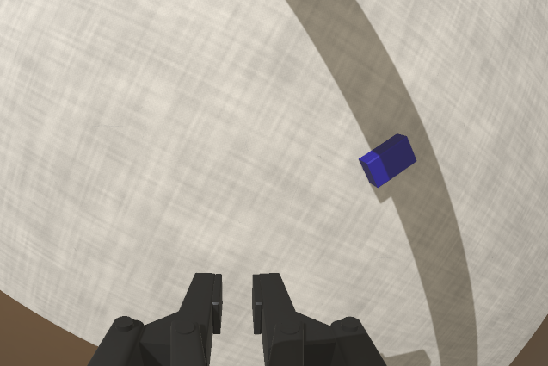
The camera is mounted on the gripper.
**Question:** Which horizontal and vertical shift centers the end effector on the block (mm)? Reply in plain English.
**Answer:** Go 108 millimetres right and 22 millimetres up.

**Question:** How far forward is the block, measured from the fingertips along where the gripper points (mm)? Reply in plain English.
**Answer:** Still 117 millimetres.

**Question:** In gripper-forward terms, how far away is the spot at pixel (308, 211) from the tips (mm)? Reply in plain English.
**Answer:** Still 133 millimetres.

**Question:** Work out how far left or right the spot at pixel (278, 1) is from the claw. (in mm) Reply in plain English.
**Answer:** For the spot at pixel (278, 1): 28 millimetres right.

